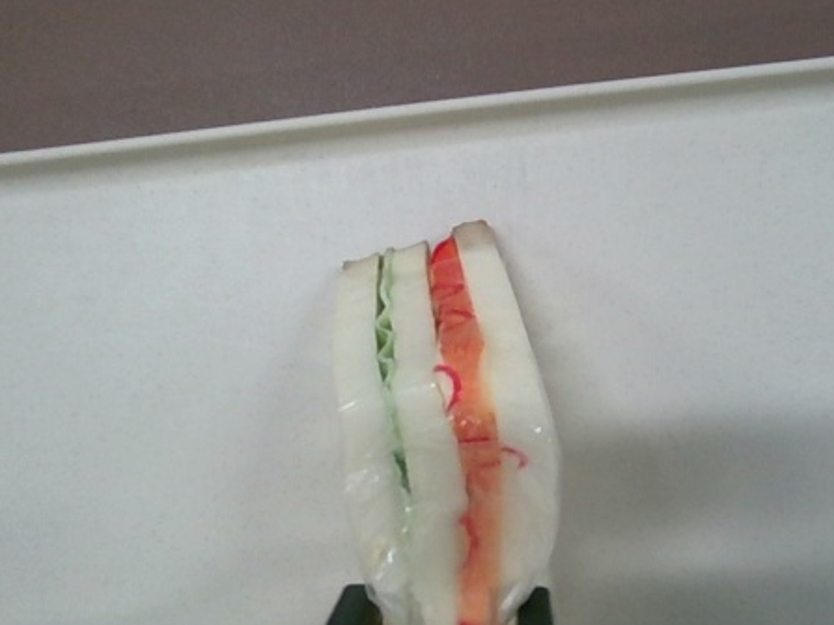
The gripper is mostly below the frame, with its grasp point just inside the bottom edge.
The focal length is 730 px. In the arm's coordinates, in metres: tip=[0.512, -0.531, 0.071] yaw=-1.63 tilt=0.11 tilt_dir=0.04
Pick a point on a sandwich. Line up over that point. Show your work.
Sandwich: at (443, 476)
Going straight down, the gripper lands at: (449, 623)
Gap right in the image ≈ 0.000 m
Gap up in the image ≈ 0.034 m
Image right, in the arm's axes = (cos(yaw), sin(yaw)) = (cos(-1.63), sin(-1.63)) = (-0.059, -0.998)
Image up, in the arm's axes = (-sin(yaw), cos(yaw)) = (0.998, -0.059)
Move = gap right × image right + gap up × image up = 0.000 × (-0.059, -0.998) + 0.034 × (0.998, -0.059) = (0.034, -0.002) m
New position = tip + move = (0.512, -0.531) + (0.034, -0.002) = (0.546, -0.533) m
Distance to move = √(0.034² + (-0.002)²) = 0.034 m
Lined up before moving (within 0.02 m)? 0.034 ≥ 0.02, so no
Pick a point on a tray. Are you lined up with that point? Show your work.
Tray: at (797, 308)
Going straight down, the gripper lands at: (449, 623)
Gap right in the image ≈ 0.104 m
Gap up in the image ≈ 0.072 m
Image right, in the arm's axes = (cos(yaw), sin(yaw)) = (cos(-1.63), sin(-1.63)) = (-0.059, -0.998)
Image up, in the arm's axes = (-sin(yaw), cos(yaw)) = (0.998, -0.059)
Move = gap right × image right + gap up × image up = 0.104 × (-0.059, -0.998) + 0.072 × (0.998, -0.059) = (0.066, -0.108) m
New position = tip + move = (0.512, -0.531) + (0.066, -0.108) = (0.578, -0.639) m
Distance to move = √(0.066² + (-0.108)²) = 0.127 m
Lined up (within 0.02 m)? 0.127 ≥ 0.02, so no
